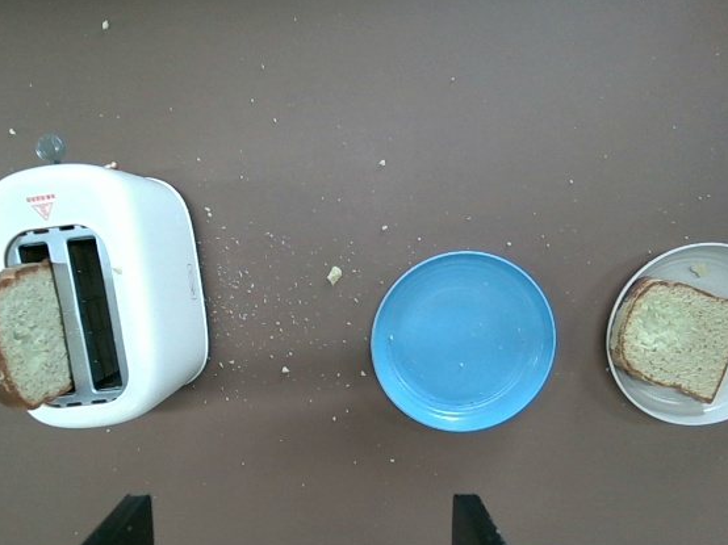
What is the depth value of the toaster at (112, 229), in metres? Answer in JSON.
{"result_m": 0.406}
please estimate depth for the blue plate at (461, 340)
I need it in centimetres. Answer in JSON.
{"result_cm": 56.3}
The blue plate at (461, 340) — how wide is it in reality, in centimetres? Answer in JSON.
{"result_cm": 19.8}
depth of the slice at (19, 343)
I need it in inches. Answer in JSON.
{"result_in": 14.6}
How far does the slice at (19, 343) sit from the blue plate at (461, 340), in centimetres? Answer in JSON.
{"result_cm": 41.9}
